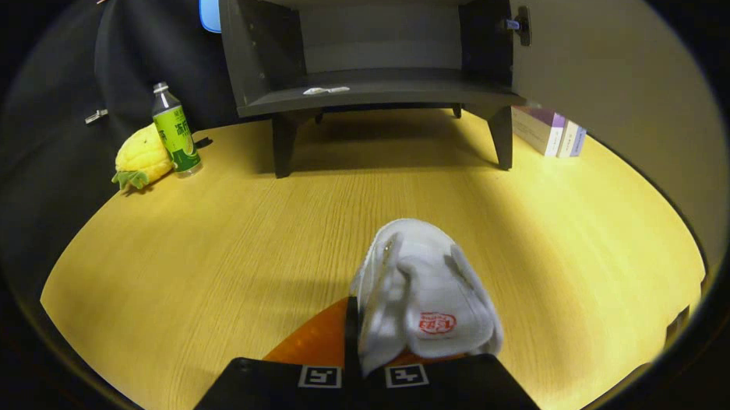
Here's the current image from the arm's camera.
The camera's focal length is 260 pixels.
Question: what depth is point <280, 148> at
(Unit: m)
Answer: Approx. 0.354 m.

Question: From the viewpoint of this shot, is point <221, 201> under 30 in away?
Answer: Yes.

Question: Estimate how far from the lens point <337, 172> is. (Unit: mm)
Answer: Approx. 377 mm.

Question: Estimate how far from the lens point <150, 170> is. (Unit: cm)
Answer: Approx. 38.3 cm.

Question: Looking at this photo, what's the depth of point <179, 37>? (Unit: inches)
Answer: Approx. 16.9 in.

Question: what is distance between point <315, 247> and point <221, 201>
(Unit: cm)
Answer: Approx. 19.5 cm.

